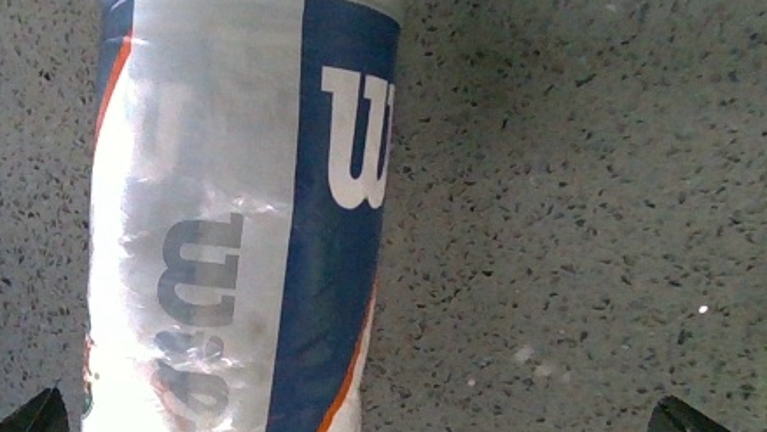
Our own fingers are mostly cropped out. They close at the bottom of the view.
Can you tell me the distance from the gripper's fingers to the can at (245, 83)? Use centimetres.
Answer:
6.8
